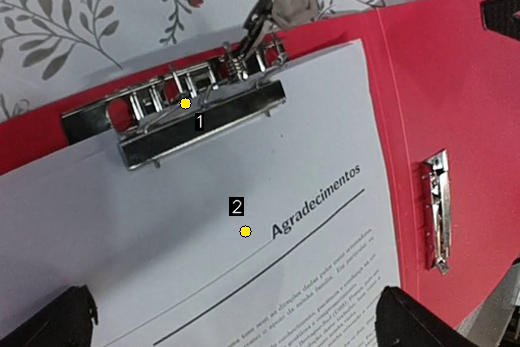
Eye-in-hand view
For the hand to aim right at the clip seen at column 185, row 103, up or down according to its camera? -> up
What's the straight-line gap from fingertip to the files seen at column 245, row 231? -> about 45 millimeters
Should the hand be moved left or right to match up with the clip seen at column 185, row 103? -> left
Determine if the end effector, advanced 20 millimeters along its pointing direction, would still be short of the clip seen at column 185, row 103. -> yes
